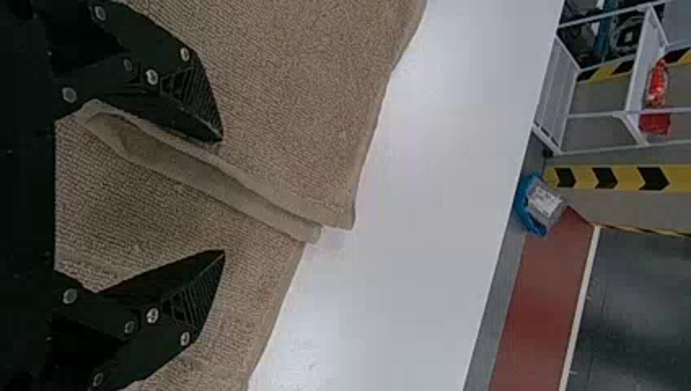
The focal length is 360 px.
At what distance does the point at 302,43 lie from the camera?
0.219 m

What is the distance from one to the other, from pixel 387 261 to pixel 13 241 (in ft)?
0.777

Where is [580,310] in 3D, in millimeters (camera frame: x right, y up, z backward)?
(1598, -808, -2434)

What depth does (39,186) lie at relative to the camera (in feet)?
0.314

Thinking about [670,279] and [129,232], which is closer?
[129,232]

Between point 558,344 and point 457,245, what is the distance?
2.464 meters

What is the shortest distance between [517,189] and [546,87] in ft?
1.846

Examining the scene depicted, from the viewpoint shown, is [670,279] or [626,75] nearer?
[626,75]

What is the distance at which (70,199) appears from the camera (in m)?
0.164

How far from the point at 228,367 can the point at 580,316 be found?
2.881 meters

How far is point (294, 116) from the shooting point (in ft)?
0.718

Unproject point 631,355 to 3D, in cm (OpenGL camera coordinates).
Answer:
(245.9, -142.0, -307.3)

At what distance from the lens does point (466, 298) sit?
13.99 inches

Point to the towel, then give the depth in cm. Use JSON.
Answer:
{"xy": [277, 90], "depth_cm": 21.2}

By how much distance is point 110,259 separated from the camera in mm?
176

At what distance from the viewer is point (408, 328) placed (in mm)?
311

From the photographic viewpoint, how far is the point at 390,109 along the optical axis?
0.287m
